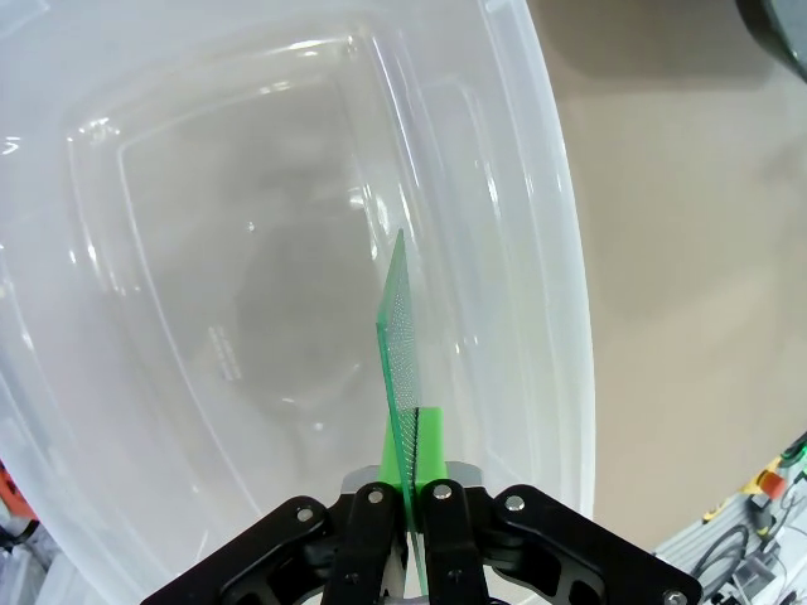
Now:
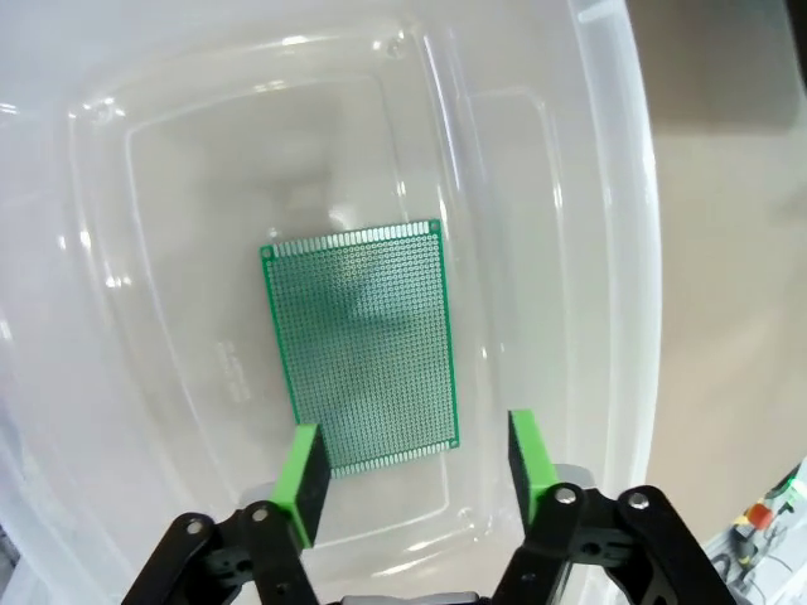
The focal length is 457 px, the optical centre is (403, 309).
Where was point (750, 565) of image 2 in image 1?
[769, 536]
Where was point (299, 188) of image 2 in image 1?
[270, 185]
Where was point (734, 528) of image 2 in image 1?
[750, 498]
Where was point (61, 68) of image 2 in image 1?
[55, 97]
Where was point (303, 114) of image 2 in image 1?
[269, 119]
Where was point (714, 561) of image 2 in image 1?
[732, 532]
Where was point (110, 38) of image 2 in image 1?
[95, 67]
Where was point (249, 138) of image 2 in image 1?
[223, 144]
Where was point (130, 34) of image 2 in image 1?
[113, 62]
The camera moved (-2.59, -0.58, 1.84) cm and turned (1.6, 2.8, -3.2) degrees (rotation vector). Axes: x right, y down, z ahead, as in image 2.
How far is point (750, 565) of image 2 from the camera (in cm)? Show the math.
Match in image 1: (769, 536)
Lens distortion: too large to triangulate
Depth ≈ 70.9 cm
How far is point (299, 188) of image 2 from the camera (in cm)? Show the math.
Match in image 1: (270, 185)
Lens distortion: small
With the camera's turn undone = (270, 185) rotated by (-1.6, -2.8, 3.2) degrees = (253, 189)
Shift in x = 253 - 299 = -46 px
Pixels from centre = 253 - 403 = -150 px
Depth = (focal length · move right - pixels from centre · move ahead) / shift = (457 · (-2.59) - (-150) · 1.84) / (-46) = (-1183.63 - (-276)) / (-46) = -907.63 / (-46) = 19.7 cm
